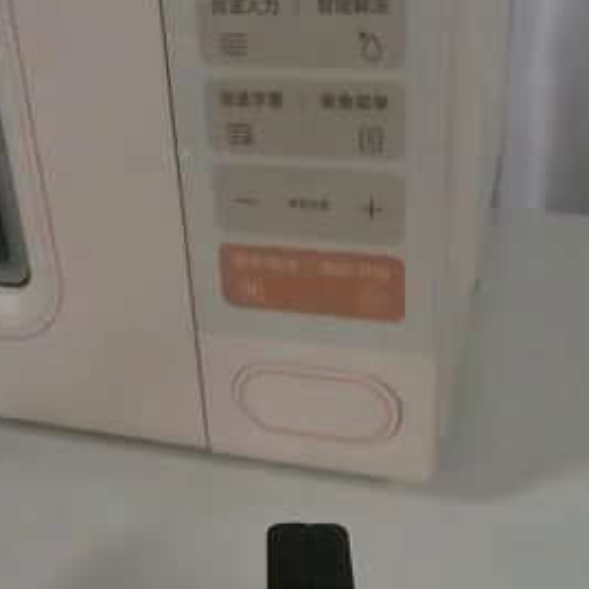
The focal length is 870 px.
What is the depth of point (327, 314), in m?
0.27
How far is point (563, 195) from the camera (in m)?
0.58
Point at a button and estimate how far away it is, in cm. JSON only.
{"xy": [296, 401], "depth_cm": 28.8}
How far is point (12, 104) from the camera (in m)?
0.27
